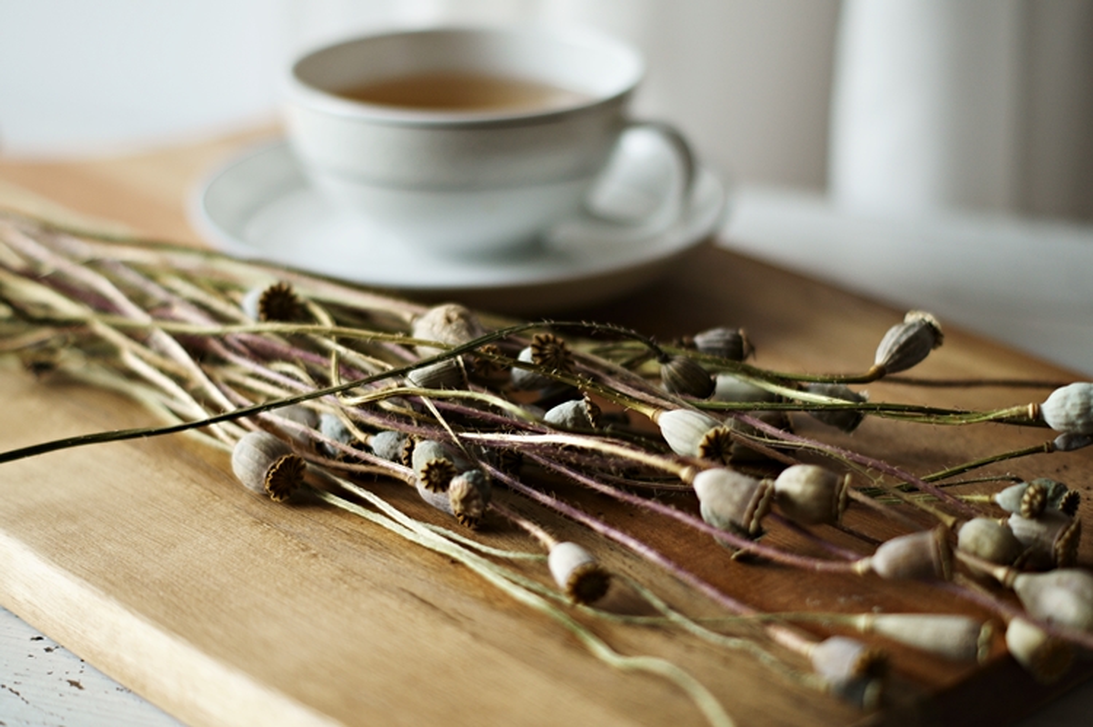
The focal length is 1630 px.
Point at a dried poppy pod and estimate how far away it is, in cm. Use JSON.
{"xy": [931, 633], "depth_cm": 29.5}
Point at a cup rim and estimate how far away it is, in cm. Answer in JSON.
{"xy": [459, 118], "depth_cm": 42.3}
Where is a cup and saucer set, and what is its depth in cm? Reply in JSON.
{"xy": [467, 174], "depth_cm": 43.2}
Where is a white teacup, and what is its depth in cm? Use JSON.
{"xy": [464, 128], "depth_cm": 42.3}
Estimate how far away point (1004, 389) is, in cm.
39.0
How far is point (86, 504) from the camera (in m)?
0.354
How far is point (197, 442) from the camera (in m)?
0.376
